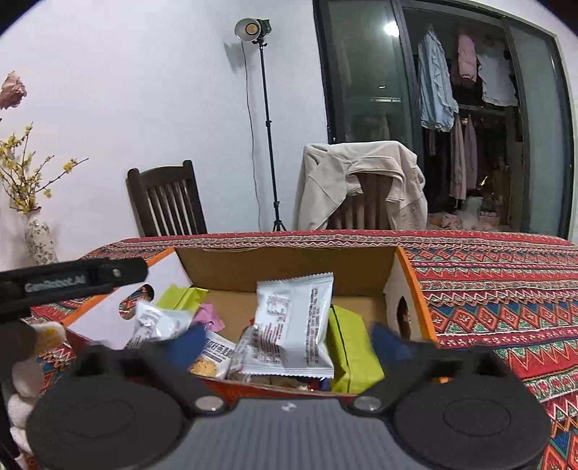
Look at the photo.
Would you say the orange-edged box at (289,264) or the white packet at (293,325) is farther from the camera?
the orange-edged box

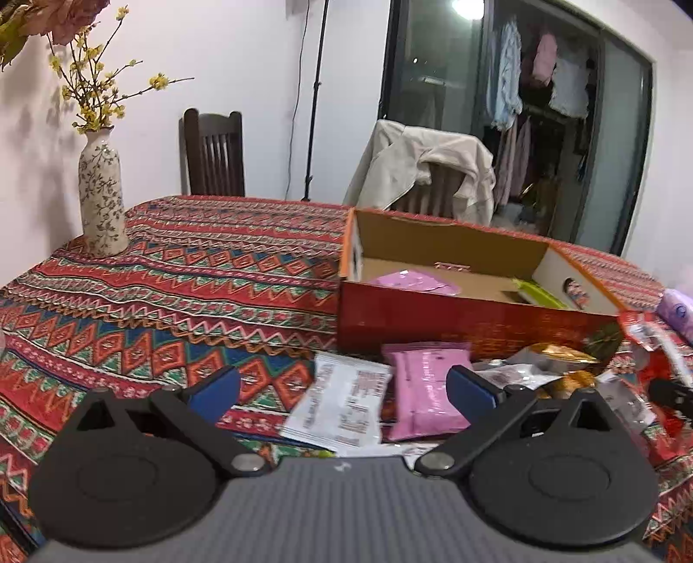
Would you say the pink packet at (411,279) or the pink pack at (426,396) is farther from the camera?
the pink packet

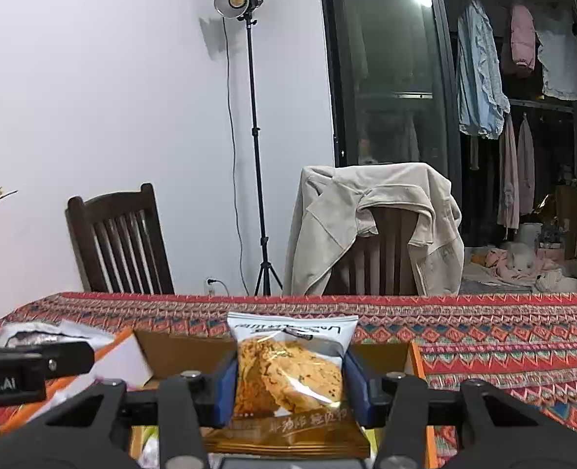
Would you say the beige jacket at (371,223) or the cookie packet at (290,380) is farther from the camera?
the beige jacket

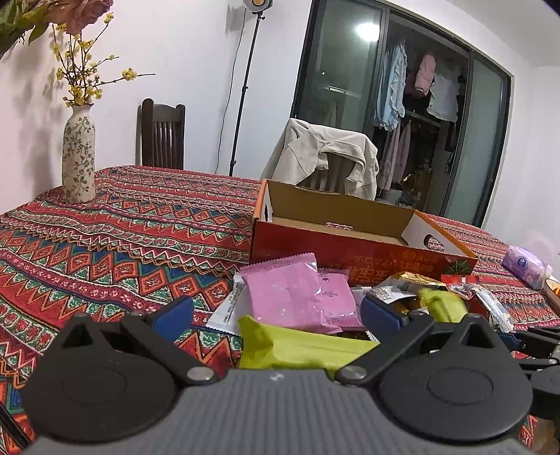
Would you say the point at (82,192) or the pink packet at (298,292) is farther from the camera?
the point at (82,192)

